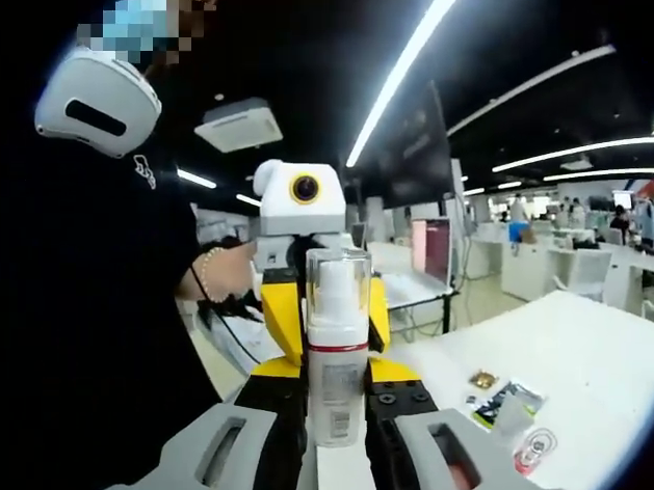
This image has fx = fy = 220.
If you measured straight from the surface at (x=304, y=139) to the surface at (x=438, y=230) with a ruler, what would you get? about 3369 millimeters
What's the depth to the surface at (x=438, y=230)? about 705 millimeters
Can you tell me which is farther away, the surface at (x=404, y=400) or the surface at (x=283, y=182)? the surface at (x=283, y=182)
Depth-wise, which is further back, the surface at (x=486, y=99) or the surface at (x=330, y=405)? the surface at (x=486, y=99)
